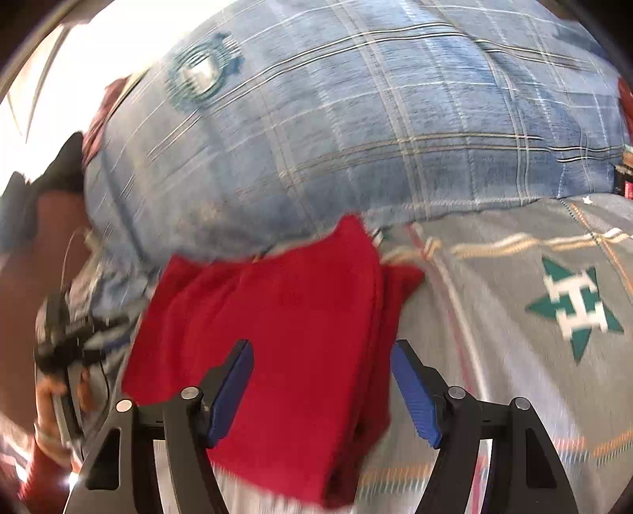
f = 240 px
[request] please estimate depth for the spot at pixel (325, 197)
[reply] Around 34.2 centimeters
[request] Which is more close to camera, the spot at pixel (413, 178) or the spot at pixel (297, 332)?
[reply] The spot at pixel (297, 332)
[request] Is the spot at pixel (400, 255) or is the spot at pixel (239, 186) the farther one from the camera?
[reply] The spot at pixel (239, 186)
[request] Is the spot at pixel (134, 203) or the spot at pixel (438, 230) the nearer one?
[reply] The spot at pixel (438, 230)
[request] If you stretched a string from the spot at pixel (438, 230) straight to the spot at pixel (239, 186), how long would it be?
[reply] Around 30.1 centimeters
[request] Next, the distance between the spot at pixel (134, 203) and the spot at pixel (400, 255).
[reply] Around 55.5 centimeters
